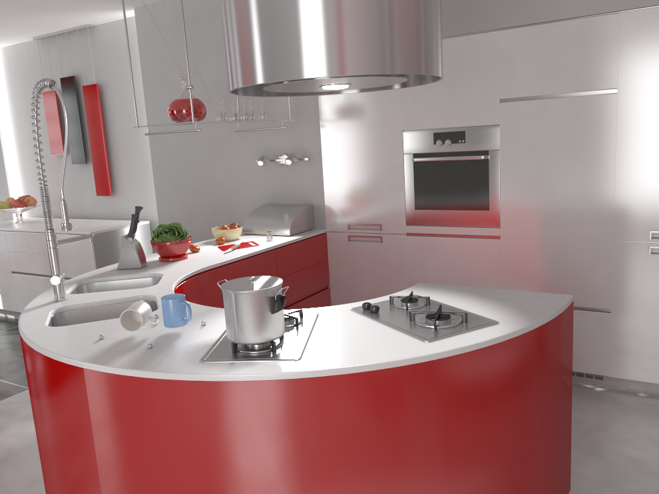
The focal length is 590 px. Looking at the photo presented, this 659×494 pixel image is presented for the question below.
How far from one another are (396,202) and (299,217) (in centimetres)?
66

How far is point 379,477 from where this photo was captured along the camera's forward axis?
1.69 meters

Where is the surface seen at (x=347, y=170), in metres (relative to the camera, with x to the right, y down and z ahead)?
(0.12, -0.51, 3.92)

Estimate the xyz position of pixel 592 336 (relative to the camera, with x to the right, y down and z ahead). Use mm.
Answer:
(1477, 502, 3320)

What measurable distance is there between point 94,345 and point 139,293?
0.67m

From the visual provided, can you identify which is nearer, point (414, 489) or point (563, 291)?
point (414, 489)

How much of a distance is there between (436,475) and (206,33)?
11.9ft

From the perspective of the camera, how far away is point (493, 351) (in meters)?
1.78

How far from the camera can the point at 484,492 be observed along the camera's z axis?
6.04ft

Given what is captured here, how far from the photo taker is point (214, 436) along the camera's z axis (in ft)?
5.45

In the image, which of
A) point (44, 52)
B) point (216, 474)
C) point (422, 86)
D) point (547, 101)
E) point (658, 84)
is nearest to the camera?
point (216, 474)

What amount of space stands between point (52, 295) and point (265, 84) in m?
1.44

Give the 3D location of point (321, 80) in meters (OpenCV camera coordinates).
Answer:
(-0.02, -0.46, 1.63)

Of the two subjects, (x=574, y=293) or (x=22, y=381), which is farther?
(x=22, y=381)

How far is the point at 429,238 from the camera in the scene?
3715 mm

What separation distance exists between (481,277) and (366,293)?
2.67 ft

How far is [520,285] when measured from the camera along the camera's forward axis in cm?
348

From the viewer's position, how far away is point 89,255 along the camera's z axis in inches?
187

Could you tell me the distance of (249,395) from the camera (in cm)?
162

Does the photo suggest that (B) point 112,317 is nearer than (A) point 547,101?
Yes

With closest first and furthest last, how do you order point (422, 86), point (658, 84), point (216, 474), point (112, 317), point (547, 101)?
point (216, 474) < point (112, 317) < point (658, 84) < point (547, 101) < point (422, 86)

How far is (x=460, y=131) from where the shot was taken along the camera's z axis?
11.4 ft

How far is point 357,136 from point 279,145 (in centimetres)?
63
